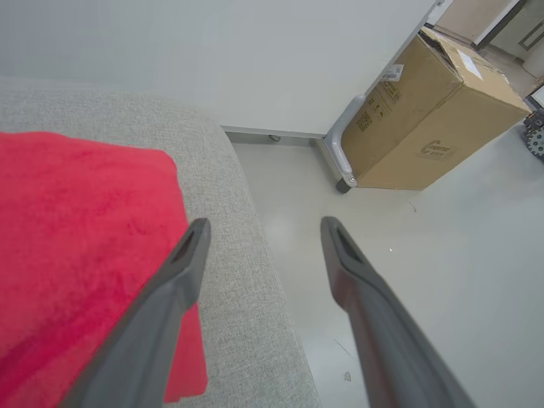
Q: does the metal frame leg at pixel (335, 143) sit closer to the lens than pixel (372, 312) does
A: No.
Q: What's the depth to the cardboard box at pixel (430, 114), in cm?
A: 69.0 centimeters.
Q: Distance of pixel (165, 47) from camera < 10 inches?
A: No.
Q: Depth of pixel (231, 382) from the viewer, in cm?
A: 17.2 centimeters.
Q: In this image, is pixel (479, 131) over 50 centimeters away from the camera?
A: Yes.
